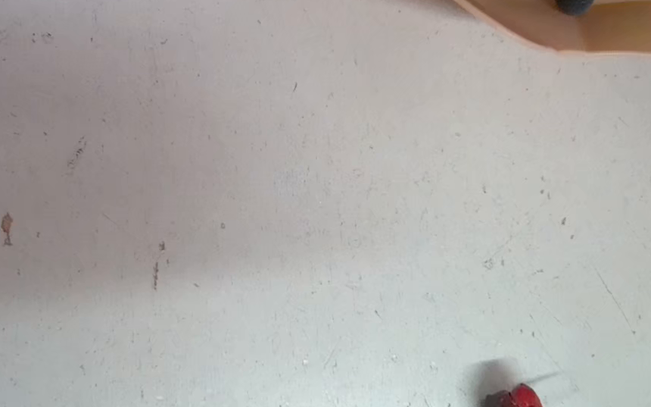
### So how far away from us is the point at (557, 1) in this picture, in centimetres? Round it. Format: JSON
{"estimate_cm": 25}

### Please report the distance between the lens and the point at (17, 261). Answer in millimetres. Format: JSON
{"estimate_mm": 185}

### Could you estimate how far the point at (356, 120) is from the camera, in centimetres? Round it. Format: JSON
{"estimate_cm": 24}

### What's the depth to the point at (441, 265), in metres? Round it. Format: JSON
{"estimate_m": 0.26}

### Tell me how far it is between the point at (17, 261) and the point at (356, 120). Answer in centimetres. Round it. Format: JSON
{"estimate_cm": 15}

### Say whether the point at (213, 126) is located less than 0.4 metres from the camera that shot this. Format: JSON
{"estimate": true}

